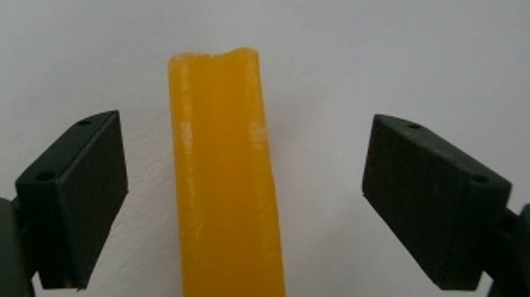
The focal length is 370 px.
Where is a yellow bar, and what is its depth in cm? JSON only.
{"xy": [235, 292], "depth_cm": 9.6}
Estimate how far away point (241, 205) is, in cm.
10.2
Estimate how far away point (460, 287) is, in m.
0.079
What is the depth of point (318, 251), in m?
0.163
